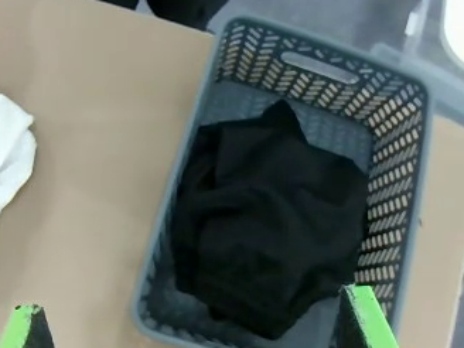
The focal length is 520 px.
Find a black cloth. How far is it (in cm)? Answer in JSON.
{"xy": [269, 210], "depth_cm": 40.4}
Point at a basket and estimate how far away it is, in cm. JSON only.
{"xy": [361, 108], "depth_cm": 55.7}
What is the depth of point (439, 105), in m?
1.562
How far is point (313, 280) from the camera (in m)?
0.417
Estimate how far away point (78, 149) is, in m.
0.537
